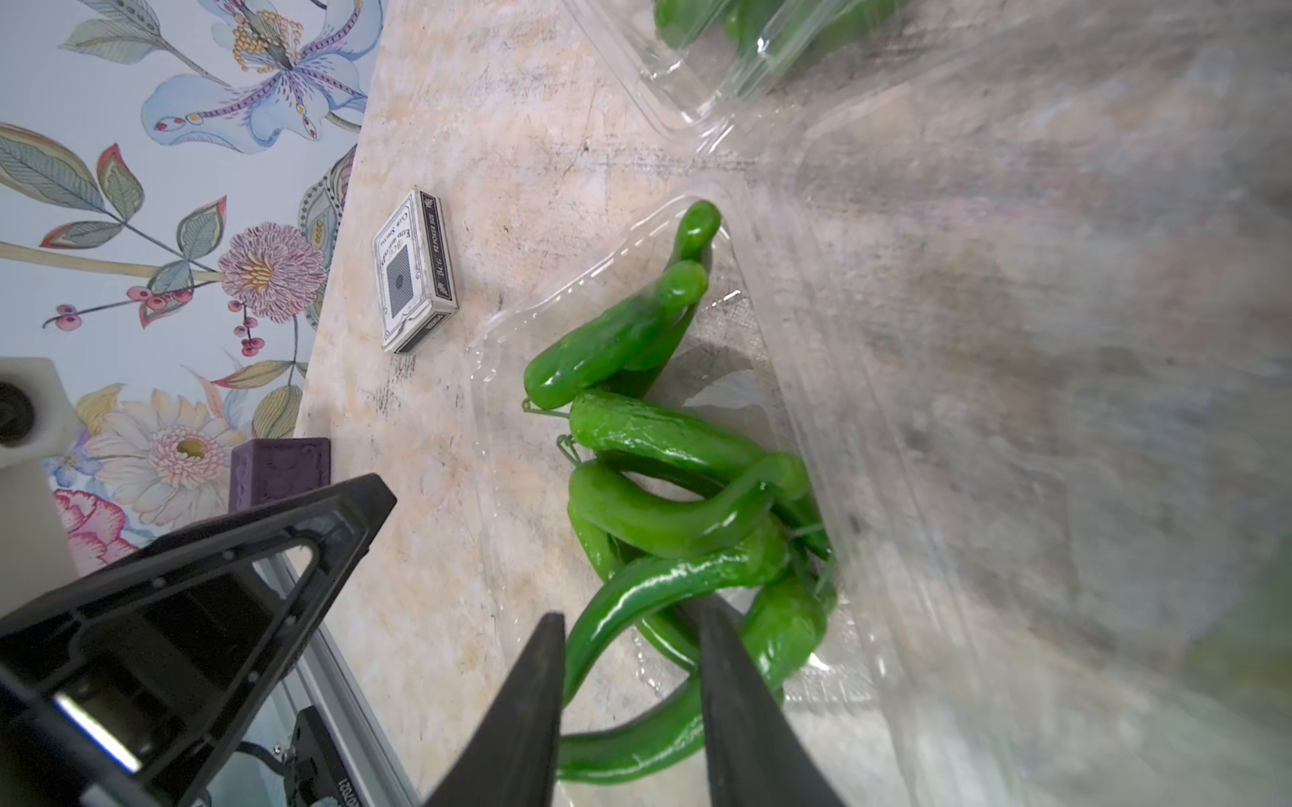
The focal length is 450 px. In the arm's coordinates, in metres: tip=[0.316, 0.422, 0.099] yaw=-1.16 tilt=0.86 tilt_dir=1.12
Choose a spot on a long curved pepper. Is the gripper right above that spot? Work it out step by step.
Long curved pepper: at (649, 582)
Where the gripper would land: (713, 602)
Offset right in the image ~ -0.018 m
Offset up in the image ~ 0.003 m
Image right, in the arm's axes = (cos(yaw), sin(yaw)) = (cos(-1.16), sin(-1.16)) = (0.399, -0.917)
Image up, in the arm's axes = (-sin(yaw), cos(yaw)) = (0.917, 0.399)
Move = offset right * image right + offset up * image up = -0.018 * (0.399, -0.917) + 0.003 * (0.917, 0.399) = (-0.004, 0.018) m
Goal = tip + move = (0.316, 0.422) + (-0.004, 0.018) = (0.312, 0.440) m
Length of the move = sqrt((-0.004)**2 + 0.018**2) = 0.018 m
Lined up (within 0.02 m)? 0.018 < 0.02, so yes
